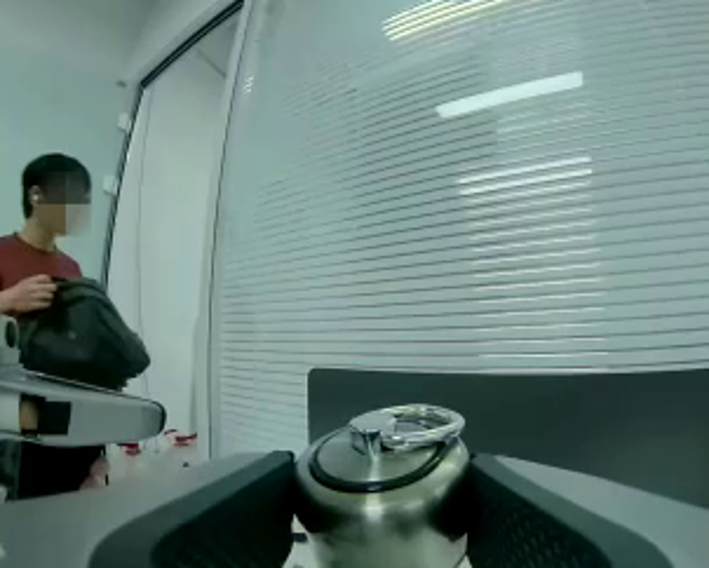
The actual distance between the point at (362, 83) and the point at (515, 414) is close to 71.7 centimetres.
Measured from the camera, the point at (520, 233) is 50.9 centimetres away.
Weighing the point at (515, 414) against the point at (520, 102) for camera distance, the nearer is the point at (515, 414).
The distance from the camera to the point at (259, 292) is 80.2 centimetres.
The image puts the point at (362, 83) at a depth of 72.5 centimetres.
